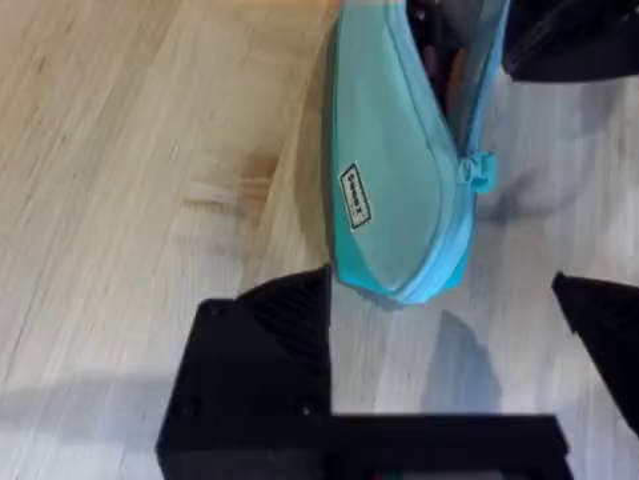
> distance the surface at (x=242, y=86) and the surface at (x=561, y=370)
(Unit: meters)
0.275
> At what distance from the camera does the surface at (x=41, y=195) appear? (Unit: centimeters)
26.9
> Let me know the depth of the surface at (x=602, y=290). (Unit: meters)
0.191
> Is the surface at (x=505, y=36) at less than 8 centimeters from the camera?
nope
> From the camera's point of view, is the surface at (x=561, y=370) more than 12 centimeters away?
yep
